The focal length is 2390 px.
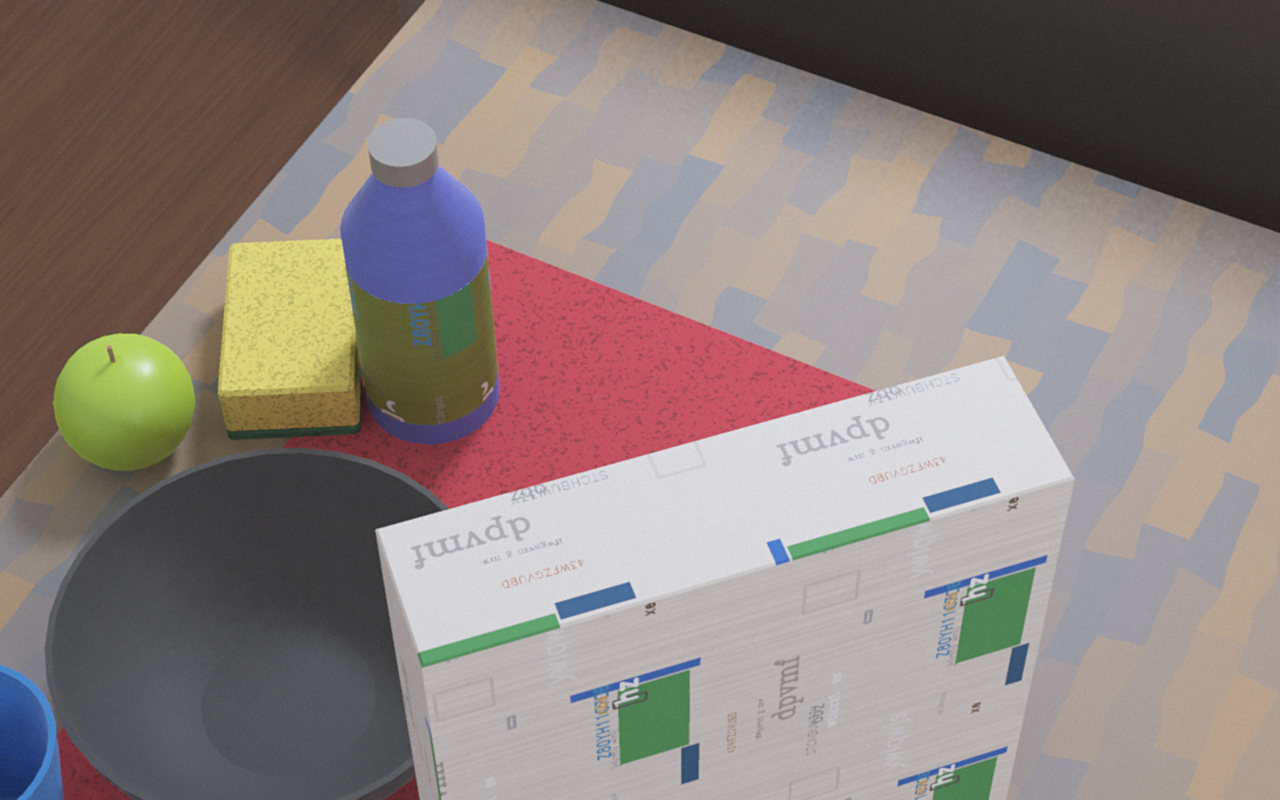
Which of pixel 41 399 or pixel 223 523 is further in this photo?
pixel 41 399

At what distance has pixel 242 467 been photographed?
106.5 centimetres

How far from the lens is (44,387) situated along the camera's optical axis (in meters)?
1.988

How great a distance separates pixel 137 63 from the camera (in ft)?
7.337

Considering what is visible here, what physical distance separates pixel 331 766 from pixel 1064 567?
1.134 feet

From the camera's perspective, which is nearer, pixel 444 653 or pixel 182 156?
pixel 444 653

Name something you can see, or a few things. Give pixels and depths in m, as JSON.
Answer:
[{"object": "bottle", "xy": [420, 291], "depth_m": 1.063}]

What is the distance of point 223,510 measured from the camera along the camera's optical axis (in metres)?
1.073

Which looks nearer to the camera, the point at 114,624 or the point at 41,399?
the point at 114,624

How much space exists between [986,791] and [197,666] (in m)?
0.360

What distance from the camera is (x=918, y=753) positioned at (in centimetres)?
88.3

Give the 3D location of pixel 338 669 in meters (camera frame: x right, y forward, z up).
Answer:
(-0.134, 1.063, -0.120)

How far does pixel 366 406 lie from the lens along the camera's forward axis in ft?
3.816

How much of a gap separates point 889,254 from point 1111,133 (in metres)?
0.186

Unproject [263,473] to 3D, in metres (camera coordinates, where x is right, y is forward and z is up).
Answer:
(-0.169, 1.070, -0.033)

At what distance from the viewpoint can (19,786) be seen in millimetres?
1017

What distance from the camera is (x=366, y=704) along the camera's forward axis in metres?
1.051

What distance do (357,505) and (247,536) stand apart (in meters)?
0.053
